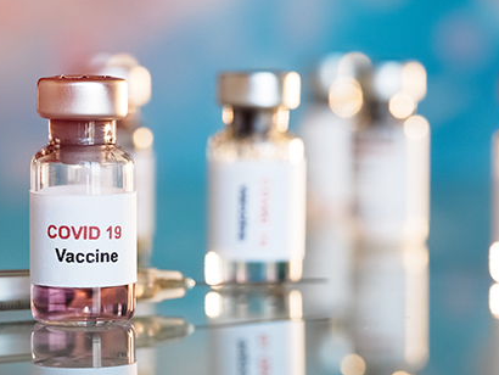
Which would need a longer box to fit in, the vaccine vial near [83, 205] or the pink liquid near [83, 303]? -> the vaccine vial
Find the depth of the metal vial cap near [82, 98]. -> 293 millimetres
From end to end, how long is the metal vial cap near [82, 98]? -> 14 millimetres
